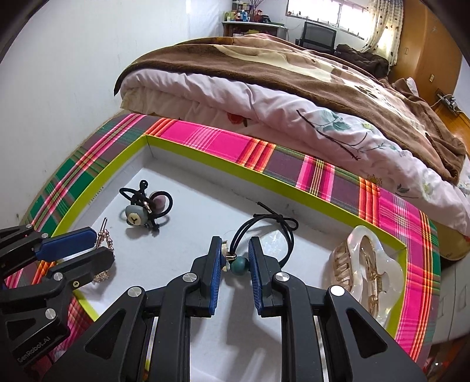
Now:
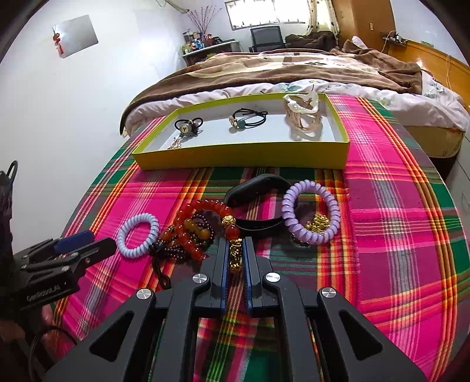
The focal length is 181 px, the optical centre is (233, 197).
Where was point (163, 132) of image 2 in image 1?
[107, 185]
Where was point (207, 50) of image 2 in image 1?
[251, 25]
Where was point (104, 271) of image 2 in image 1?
out of view
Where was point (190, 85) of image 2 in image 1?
[211, 61]
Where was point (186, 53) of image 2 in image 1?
[227, 20]
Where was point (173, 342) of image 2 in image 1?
on the gripper
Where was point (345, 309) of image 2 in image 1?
on the gripper
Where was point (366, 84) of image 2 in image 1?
[416, 153]
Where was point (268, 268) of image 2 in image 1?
on the gripper
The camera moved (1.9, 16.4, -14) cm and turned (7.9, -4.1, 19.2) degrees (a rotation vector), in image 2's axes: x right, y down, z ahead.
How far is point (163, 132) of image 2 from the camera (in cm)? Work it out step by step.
In image 1: (107, 185)
Lens distortion: too large to triangulate
Estimated depth ≈ 29.2 cm
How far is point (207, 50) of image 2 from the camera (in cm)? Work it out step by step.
In image 1: (251, 25)
Lens distortion: too large to triangulate
Estimated depth ≈ 191.1 cm
